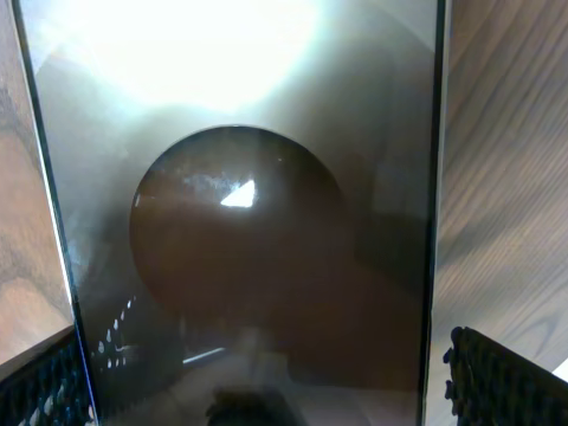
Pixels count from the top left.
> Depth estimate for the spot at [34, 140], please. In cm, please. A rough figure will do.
~17 cm
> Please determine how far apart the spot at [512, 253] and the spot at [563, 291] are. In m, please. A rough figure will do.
~0.11 m
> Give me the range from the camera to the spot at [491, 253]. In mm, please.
~304 mm
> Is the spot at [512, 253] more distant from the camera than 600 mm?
no
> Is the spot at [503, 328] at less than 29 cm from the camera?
no
